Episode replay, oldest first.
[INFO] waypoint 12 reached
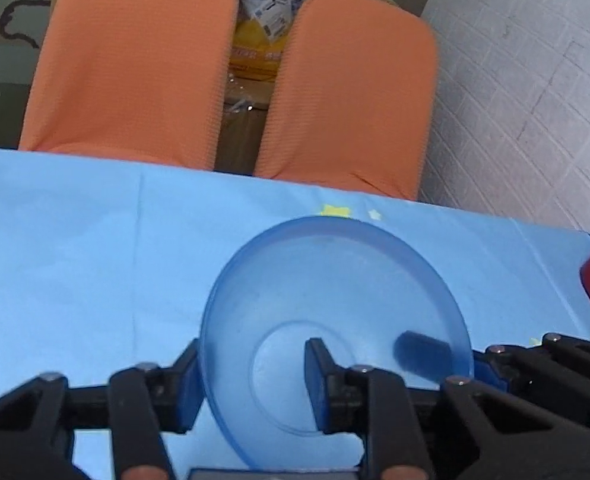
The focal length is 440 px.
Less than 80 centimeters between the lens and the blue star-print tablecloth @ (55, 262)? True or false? True.
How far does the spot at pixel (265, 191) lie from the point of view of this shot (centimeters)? 46
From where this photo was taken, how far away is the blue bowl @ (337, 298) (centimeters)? 17
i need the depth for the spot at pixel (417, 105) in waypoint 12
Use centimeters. 93
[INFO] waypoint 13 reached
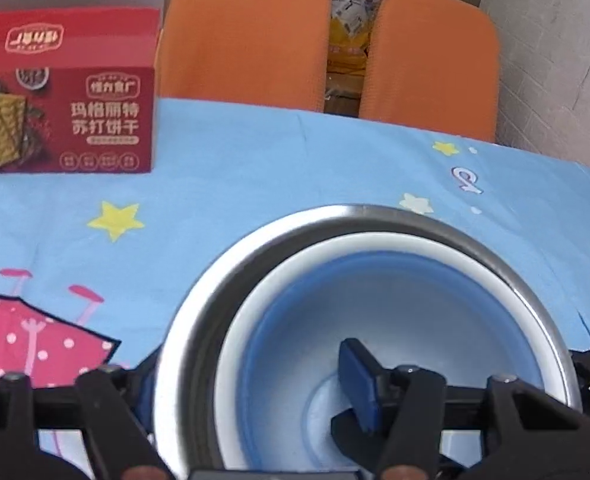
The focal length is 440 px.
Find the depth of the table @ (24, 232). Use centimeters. 32
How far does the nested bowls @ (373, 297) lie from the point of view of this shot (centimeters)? 16
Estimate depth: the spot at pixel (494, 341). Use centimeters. 15
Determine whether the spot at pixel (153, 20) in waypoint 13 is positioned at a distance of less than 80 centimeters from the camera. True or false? True.
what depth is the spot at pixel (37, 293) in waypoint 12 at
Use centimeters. 29
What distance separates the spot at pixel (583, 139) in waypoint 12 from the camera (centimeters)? 69
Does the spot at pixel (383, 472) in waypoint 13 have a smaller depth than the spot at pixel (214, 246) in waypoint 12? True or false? True.
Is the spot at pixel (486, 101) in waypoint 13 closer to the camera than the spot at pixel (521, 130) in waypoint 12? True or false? False.
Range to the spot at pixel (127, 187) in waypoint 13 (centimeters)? 39
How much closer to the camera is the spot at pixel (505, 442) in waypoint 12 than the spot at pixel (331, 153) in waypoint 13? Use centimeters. 43
